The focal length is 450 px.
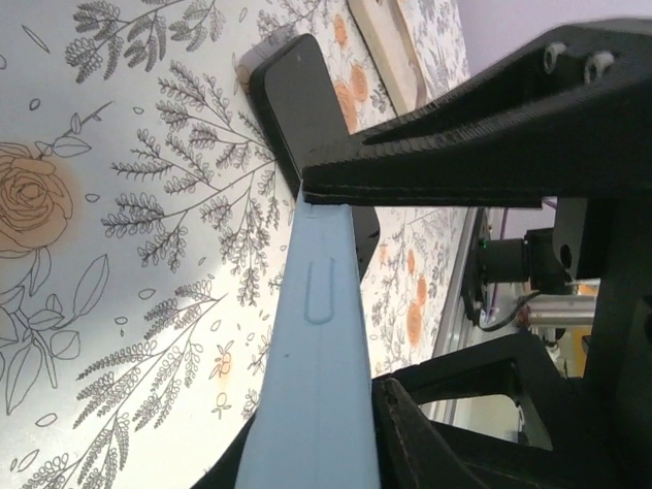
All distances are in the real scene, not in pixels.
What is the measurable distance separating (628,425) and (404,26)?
1.338ft

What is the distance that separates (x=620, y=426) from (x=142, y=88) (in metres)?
0.18

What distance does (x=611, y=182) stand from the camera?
0.239 feet

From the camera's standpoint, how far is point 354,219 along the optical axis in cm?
29.5

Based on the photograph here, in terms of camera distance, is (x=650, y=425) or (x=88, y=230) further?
(x=88, y=230)

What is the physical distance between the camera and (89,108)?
0.14 meters

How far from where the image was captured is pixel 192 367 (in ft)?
0.56

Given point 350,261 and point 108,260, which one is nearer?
point 350,261

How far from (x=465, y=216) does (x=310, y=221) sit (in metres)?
0.57

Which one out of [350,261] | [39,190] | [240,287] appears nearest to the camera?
[350,261]

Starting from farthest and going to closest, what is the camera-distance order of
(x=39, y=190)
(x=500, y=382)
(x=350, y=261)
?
(x=500, y=382)
(x=39, y=190)
(x=350, y=261)

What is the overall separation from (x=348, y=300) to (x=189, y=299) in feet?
0.38

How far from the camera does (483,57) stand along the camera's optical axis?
0.74 meters

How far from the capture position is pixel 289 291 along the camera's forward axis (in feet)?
0.25

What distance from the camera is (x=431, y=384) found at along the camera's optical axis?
0.15 meters

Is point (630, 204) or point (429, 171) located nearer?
point (429, 171)

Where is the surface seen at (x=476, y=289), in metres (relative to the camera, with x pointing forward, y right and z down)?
(0.608, 0.205, 0.061)

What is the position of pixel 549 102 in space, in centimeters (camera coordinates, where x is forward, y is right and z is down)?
(7.8, 3.9, -2.5)

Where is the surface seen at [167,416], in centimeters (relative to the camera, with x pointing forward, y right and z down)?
(16.0, -5.7, 6.1)

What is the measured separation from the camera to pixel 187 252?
17.3 centimetres

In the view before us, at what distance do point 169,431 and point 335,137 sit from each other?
0.18m

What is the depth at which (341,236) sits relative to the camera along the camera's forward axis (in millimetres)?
88

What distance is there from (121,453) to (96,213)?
0.08m
